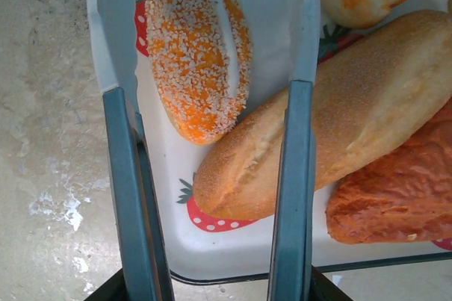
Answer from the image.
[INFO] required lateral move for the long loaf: right
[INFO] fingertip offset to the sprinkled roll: left: 1.1 cm; up: 5.3 cm; forward: 9.7 cm
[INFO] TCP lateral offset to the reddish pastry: right: 11.2 cm
